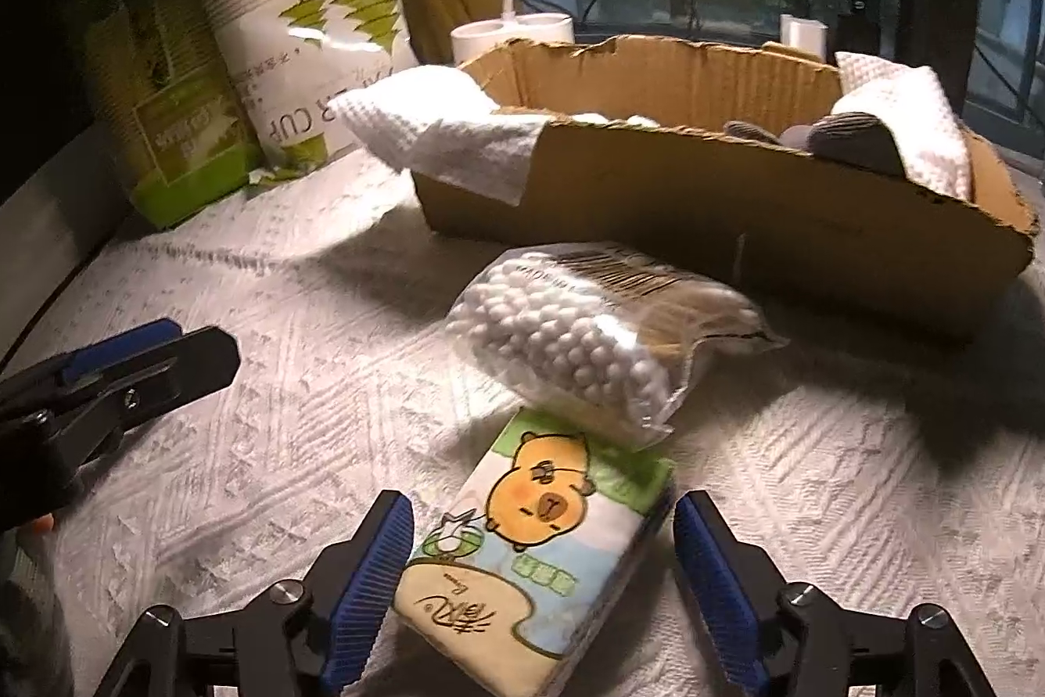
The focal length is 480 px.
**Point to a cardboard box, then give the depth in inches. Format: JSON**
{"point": [744, 203], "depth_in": 5.7}

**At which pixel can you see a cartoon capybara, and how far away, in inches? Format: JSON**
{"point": [540, 495], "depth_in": 4.2}

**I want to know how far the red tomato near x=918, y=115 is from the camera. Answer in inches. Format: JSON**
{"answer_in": null}

